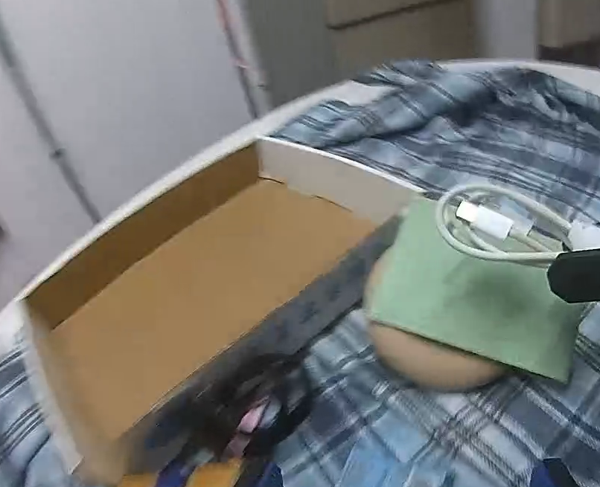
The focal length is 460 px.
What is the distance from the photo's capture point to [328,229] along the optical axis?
32.2 centimetres

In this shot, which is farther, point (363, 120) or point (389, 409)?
point (363, 120)

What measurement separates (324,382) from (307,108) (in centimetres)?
40.2

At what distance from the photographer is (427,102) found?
1.321 ft

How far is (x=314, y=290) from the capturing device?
0.23 metres

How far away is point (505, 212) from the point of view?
16.2cm

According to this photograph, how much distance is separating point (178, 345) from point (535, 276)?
20.5 cm

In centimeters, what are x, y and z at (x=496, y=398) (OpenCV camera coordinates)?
(8.9, 7.0, 18.6)

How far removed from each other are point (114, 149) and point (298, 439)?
1.30 meters

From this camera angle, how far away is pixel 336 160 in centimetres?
31.9

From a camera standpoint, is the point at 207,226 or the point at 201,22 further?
the point at 201,22

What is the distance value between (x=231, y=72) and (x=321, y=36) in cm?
42.7

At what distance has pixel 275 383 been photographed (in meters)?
0.21

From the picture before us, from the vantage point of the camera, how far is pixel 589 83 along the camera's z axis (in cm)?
46.2

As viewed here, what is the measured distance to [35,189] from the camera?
1.20 meters

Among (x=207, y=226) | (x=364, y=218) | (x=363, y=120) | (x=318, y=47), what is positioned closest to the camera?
(x=364, y=218)

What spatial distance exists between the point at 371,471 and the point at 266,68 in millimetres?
1470

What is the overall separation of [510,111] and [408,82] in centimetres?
17.7

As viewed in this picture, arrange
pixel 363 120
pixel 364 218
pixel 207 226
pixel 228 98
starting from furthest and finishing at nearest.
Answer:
pixel 228 98 > pixel 363 120 > pixel 207 226 > pixel 364 218

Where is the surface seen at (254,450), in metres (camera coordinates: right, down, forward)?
(-0.024, 0.091, 0.190)

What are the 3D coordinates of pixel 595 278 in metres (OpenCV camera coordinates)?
(0.095, 0.008, 0.127)

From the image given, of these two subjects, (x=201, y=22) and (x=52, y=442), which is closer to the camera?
(x=52, y=442)

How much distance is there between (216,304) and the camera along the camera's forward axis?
28.9cm
